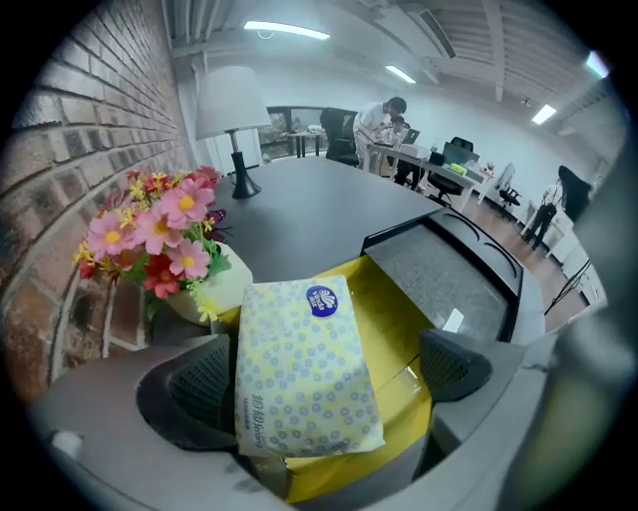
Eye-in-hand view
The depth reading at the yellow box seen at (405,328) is 6.6in.
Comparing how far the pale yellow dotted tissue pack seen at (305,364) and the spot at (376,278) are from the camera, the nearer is the pale yellow dotted tissue pack seen at (305,364).
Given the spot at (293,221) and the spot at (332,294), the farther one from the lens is the spot at (293,221).
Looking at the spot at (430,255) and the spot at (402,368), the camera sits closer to the spot at (402,368).
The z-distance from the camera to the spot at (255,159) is 117.7in.
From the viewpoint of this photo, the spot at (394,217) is 14.3in away.
